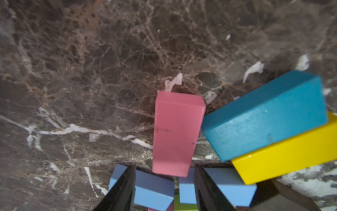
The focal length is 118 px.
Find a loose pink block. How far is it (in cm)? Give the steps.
Position in the image: (176, 133)
Endpoints: (154, 131), (197, 137)
Size in pixels = √((197 − 154)² + (137 − 131)²) = 43 px
Actual size ≈ 2.8 cm
Depth = focal length × actual size / size in pixels = 118 × 2.8 / 43 = 7.7 cm
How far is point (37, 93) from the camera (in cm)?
9.0
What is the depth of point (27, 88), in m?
0.09
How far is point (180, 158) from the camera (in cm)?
8.5
